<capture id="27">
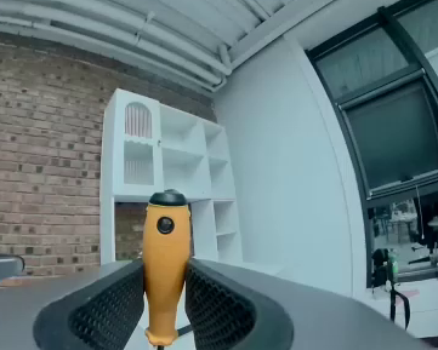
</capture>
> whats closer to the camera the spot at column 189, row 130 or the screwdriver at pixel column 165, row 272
The screwdriver at pixel column 165, row 272.
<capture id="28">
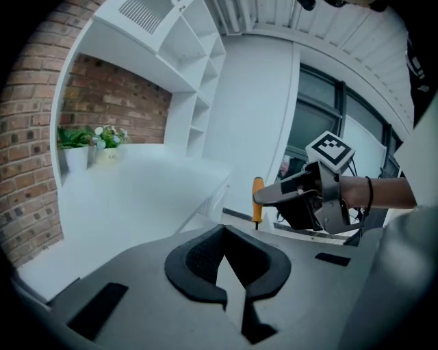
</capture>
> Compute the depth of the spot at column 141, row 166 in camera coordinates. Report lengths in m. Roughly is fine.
0.43 metres.
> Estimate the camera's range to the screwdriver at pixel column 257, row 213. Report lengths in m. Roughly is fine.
0.18 metres.
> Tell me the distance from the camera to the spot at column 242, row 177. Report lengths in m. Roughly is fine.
1.25 metres.
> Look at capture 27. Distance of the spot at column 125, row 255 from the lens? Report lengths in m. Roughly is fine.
1.02 metres.
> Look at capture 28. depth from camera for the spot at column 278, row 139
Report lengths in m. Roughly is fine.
1.06 metres.
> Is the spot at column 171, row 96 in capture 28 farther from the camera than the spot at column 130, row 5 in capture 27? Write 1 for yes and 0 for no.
0
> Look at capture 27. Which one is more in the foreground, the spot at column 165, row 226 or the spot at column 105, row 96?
The spot at column 165, row 226.
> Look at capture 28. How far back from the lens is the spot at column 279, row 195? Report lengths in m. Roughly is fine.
0.16 metres.
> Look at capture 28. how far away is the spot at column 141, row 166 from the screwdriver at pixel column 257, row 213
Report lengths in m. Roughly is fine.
0.53 metres.
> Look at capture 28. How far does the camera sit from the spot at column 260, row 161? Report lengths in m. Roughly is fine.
1.17 metres.
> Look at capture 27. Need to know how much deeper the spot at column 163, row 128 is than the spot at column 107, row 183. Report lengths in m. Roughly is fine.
0.57 metres.
